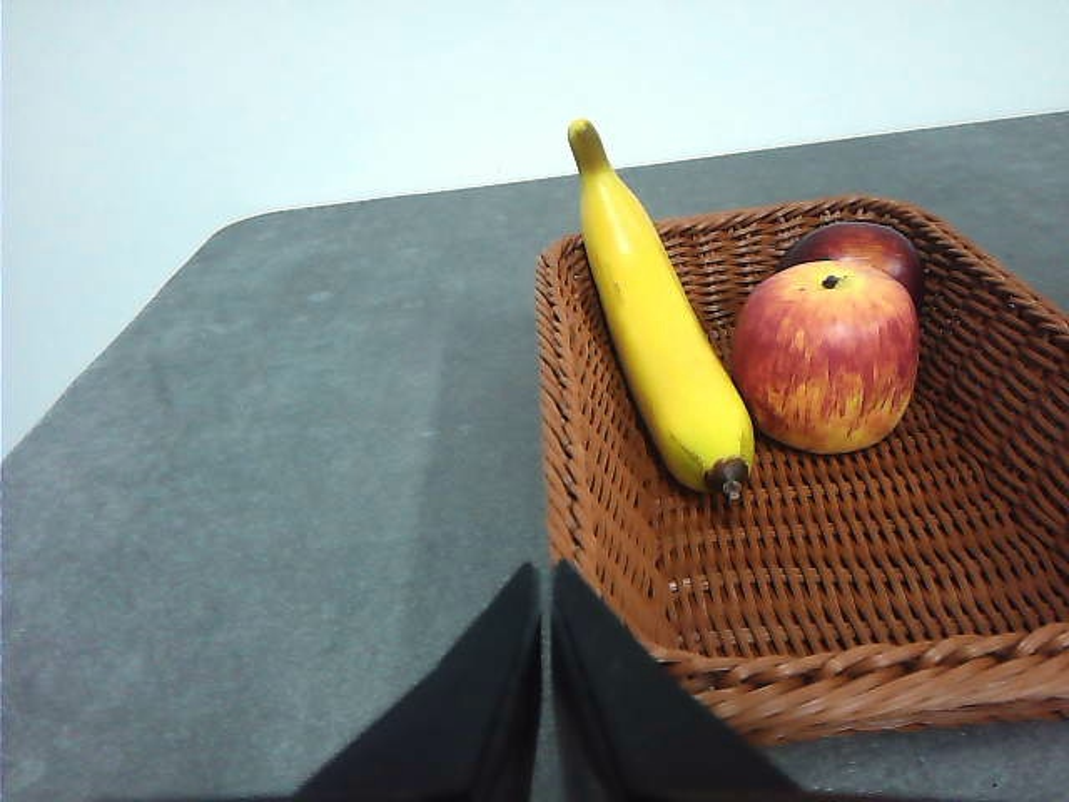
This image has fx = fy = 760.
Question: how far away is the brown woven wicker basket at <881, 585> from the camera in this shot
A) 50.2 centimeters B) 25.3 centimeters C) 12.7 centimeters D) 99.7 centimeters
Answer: B) 25.3 centimeters

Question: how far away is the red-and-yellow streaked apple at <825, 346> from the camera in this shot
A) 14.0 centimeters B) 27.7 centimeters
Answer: B) 27.7 centimeters

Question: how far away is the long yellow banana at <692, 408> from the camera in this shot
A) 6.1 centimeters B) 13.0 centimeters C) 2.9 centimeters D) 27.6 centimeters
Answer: D) 27.6 centimeters

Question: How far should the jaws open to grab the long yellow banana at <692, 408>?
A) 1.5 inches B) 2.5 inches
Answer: A) 1.5 inches

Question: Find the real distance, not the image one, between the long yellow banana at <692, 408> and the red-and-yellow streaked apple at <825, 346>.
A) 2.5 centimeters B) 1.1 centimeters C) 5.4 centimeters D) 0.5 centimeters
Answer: C) 5.4 centimeters

